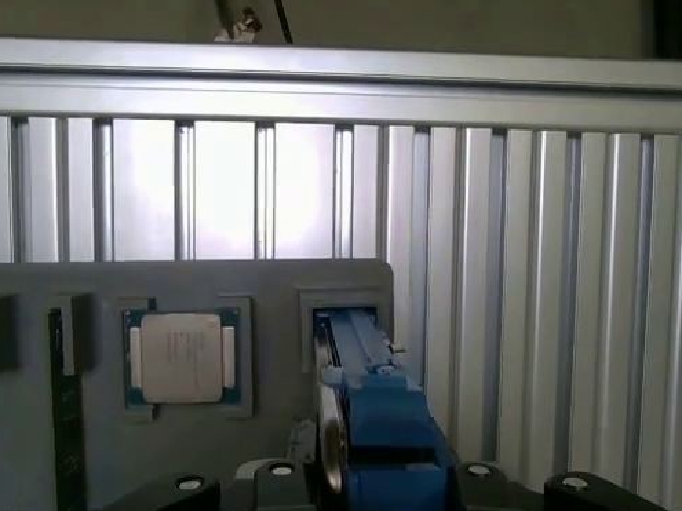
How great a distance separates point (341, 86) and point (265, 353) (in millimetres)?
139

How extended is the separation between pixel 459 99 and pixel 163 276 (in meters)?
0.173

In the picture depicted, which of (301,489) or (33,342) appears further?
(33,342)

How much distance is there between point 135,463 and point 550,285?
23.2 cm

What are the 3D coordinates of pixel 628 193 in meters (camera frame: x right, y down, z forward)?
(0.153, -0.033, 0.294)

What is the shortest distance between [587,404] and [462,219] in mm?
122

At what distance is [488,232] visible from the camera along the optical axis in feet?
0.941

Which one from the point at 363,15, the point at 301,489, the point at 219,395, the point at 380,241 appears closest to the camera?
the point at 301,489

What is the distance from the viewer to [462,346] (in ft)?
0.938

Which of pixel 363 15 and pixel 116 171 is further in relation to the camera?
pixel 363 15

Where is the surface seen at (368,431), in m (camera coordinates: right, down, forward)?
(0.006, 0.042, 0.127)

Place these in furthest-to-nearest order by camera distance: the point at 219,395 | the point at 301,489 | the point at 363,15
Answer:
the point at 363,15, the point at 219,395, the point at 301,489

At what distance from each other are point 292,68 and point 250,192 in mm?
65

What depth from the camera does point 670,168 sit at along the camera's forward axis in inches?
11.66

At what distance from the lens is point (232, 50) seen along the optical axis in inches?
10.60

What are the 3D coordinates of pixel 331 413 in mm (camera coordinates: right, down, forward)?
(-3, 43, 146)

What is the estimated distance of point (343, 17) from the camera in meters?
0.915

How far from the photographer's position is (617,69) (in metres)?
0.289

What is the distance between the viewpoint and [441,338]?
0.935 ft

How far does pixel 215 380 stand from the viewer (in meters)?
0.253

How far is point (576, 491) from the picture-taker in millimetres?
104

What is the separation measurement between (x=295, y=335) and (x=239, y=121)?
0.360 ft
